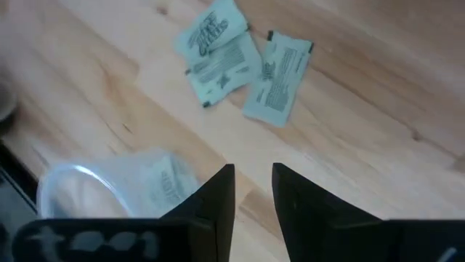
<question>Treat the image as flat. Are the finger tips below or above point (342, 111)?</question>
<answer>below</answer>
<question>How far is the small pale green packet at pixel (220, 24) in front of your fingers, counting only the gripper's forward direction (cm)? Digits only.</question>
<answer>9.7</answer>
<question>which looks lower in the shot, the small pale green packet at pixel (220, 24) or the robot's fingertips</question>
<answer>the robot's fingertips</answer>
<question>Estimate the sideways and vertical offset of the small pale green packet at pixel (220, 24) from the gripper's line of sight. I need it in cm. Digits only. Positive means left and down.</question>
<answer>2.1, -7.3</answer>
